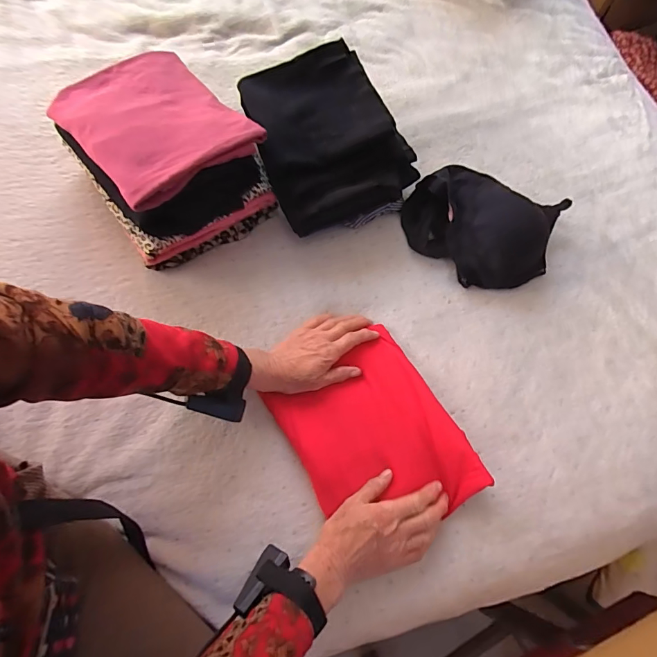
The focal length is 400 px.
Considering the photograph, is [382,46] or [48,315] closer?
[48,315]

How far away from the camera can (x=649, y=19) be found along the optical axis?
1.046 metres

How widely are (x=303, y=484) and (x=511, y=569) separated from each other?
10.19 inches

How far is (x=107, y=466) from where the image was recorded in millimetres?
495

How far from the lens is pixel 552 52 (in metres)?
0.747

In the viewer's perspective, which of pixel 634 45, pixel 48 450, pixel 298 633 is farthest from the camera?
pixel 634 45

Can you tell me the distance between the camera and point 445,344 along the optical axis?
1.815 feet

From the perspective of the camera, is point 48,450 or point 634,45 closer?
point 48,450

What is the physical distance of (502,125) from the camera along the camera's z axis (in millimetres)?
691

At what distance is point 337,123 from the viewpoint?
1.811 feet

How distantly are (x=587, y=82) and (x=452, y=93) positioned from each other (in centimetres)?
25.3

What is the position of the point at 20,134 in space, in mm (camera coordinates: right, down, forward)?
(-485, -305, 635)

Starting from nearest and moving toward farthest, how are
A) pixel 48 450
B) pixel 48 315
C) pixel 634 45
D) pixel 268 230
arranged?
pixel 48 315 → pixel 48 450 → pixel 268 230 → pixel 634 45

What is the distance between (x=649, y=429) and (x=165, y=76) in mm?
786

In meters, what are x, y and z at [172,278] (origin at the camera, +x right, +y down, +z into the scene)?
(-0.224, -0.071, 0.577)

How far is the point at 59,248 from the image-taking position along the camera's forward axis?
577mm

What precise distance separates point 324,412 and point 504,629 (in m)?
0.596

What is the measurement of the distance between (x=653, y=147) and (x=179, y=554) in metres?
0.946

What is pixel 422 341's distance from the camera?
559mm

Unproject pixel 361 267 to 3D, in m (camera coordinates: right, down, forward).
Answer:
(0.048, -0.088, 0.588)

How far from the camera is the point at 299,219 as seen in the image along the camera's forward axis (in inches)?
21.90

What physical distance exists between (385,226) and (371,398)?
26.3 cm

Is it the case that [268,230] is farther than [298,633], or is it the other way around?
[268,230]
